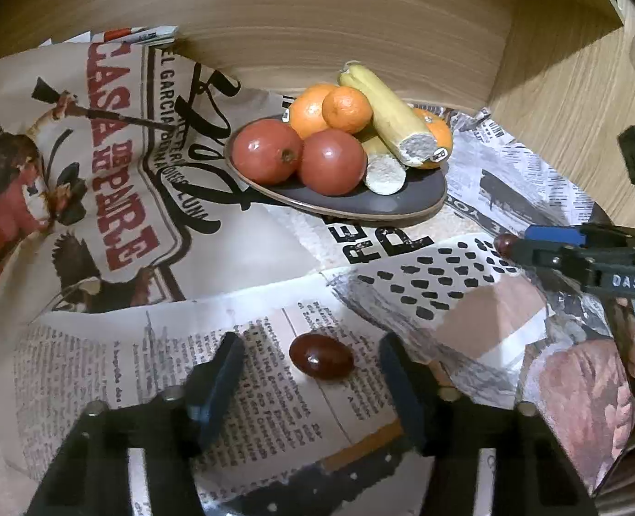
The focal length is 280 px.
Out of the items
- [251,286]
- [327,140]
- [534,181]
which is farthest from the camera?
[534,181]

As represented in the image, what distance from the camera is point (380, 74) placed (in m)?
0.338

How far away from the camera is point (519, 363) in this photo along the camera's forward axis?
0.128m

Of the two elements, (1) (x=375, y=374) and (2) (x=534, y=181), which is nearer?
(1) (x=375, y=374)

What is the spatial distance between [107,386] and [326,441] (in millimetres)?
99

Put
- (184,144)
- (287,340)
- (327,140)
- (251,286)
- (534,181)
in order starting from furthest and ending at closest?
(534,181)
(184,144)
(327,140)
(251,286)
(287,340)

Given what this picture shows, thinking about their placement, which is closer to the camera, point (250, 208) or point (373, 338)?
point (373, 338)

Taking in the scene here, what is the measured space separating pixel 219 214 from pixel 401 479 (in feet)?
0.617

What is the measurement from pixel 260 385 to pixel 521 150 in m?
0.503

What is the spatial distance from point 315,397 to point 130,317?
102mm

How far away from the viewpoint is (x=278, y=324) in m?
0.136

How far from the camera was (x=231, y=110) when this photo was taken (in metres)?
0.271

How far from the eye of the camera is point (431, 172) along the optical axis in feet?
0.791

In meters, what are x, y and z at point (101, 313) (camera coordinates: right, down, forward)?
(-0.116, 0.029, 0.117)

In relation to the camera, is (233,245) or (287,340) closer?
(287,340)

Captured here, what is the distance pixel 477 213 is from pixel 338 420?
8.81 inches

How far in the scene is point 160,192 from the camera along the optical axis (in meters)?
0.189

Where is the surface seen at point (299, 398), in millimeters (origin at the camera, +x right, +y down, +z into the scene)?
(-8, 59, 109)

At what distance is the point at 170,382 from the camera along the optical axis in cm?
10.2

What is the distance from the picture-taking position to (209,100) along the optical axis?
23.7cm

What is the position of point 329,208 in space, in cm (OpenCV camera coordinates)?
(0.8, -3.3, 18.3)

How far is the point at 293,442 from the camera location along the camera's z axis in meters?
0.093

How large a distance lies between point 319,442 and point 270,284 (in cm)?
8.8
